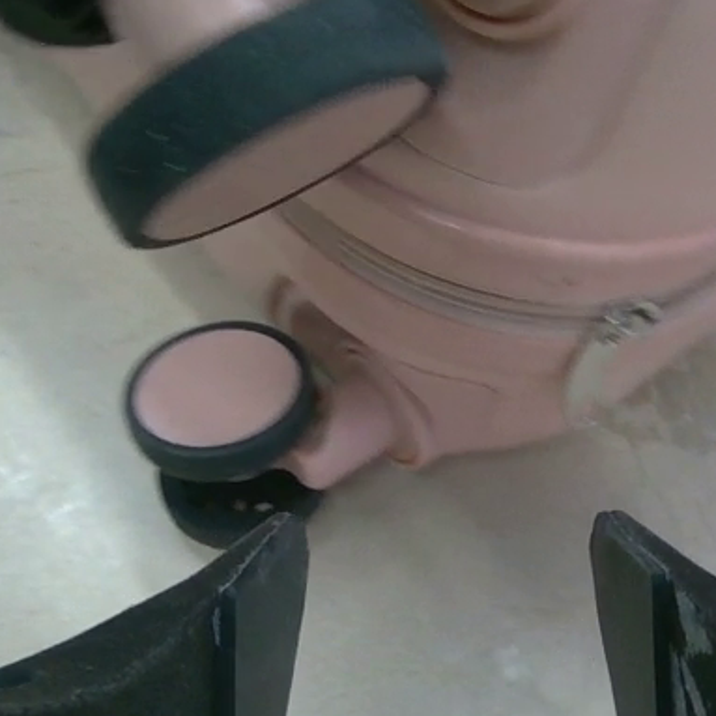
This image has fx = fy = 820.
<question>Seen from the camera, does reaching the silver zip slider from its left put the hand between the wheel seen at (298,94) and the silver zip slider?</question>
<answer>Yes</answer>
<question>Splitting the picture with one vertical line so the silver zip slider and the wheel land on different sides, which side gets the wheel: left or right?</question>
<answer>Left</answer>
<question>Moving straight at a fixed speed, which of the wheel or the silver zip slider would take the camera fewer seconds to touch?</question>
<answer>The wheel</answer>
